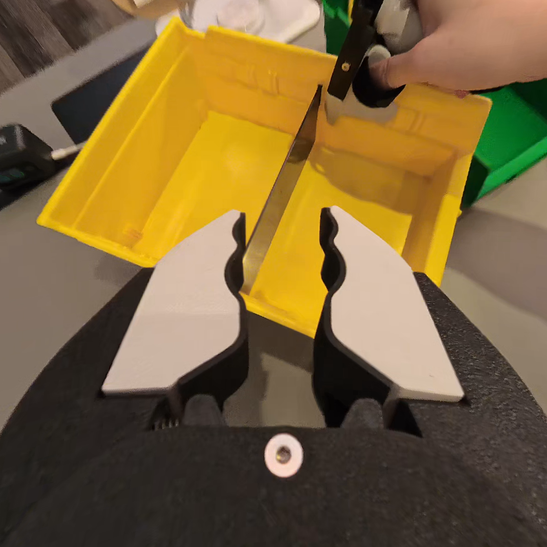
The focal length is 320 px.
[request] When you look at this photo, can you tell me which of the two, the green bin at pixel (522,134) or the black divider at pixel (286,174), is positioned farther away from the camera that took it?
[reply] The green bin.
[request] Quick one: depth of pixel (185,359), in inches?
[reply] Roughly 2.8 in.
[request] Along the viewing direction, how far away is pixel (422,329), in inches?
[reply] Roughly 3.0 in.
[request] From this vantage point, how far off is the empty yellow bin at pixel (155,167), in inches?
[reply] Roughly 13.0 in.
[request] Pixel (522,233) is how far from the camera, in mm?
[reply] Roughly 359 mm.
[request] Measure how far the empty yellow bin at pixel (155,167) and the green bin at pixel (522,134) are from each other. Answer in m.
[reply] Roughly 0.462 m.
